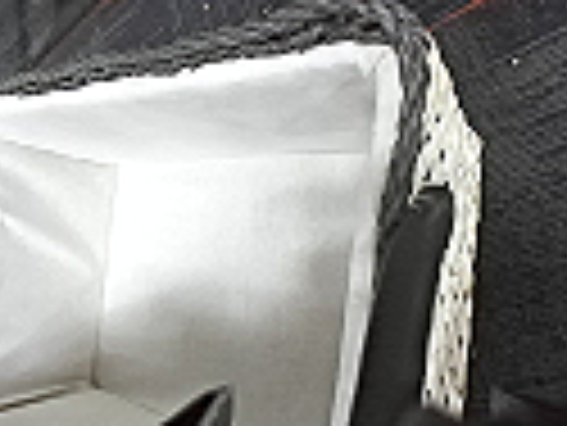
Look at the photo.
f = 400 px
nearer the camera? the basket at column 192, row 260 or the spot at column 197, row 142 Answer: the spot at column 197, row 142
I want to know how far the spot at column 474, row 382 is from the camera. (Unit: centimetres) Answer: 26 cm
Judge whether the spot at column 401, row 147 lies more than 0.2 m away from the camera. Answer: no
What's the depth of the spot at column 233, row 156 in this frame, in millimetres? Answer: 367 mm
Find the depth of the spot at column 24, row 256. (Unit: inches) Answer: 15 in
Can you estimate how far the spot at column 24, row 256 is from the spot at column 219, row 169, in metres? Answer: 0.20 m
